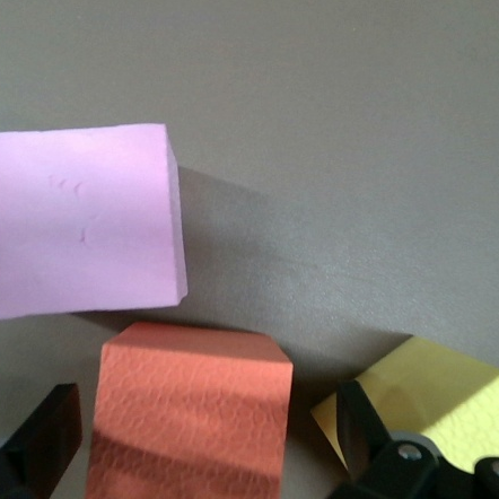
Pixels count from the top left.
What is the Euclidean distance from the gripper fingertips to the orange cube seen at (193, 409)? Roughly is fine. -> 3 cm.
